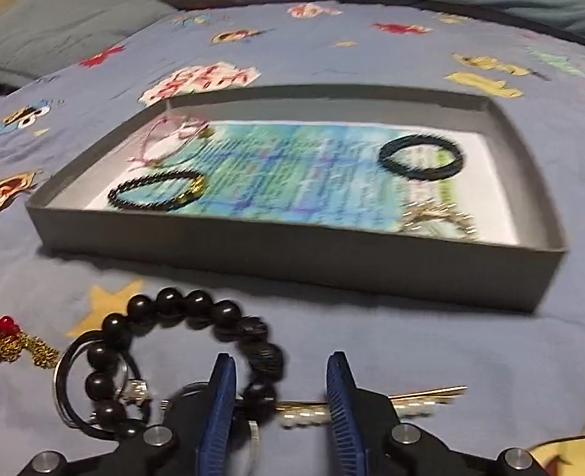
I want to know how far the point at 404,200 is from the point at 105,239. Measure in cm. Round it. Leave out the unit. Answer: 17
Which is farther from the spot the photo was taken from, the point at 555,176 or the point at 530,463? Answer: point at 555,176
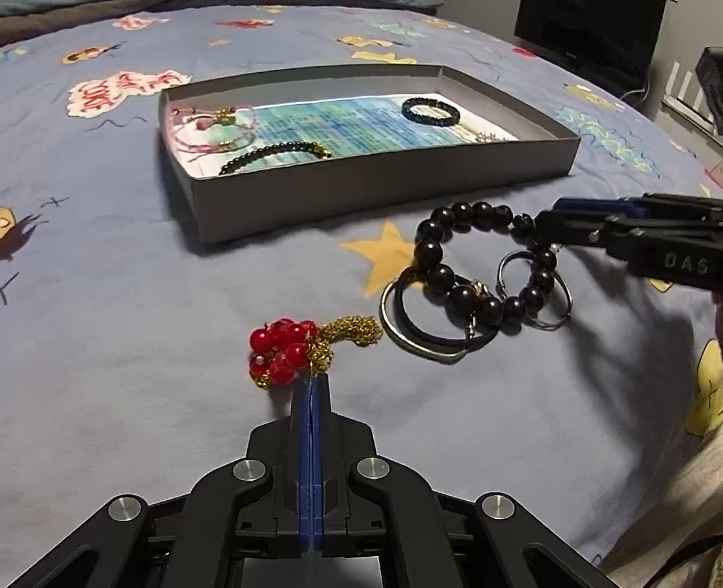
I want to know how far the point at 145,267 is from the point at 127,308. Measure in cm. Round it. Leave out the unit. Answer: 3
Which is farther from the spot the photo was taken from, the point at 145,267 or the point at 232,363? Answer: point at 145,267
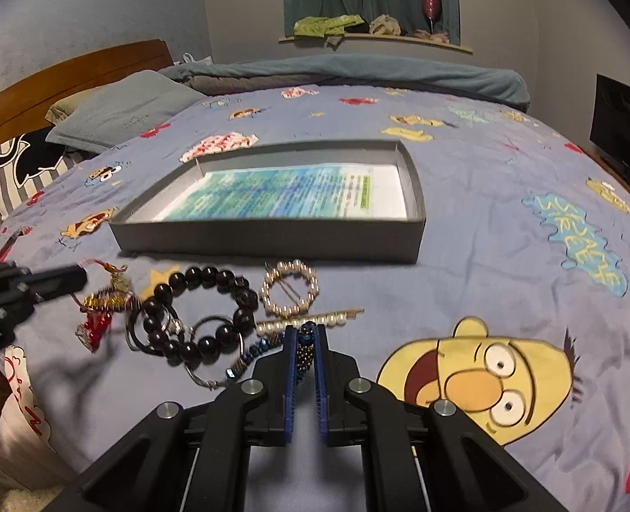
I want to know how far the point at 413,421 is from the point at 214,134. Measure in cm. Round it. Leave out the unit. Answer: 66
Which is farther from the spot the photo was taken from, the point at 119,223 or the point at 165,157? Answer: point at 165,157
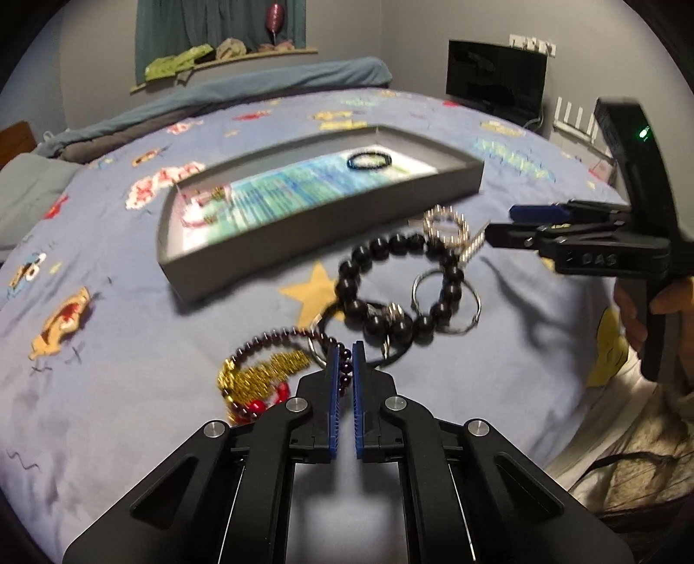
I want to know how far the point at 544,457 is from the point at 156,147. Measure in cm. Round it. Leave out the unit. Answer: 94
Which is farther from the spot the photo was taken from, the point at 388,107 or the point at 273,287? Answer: point at 388,107
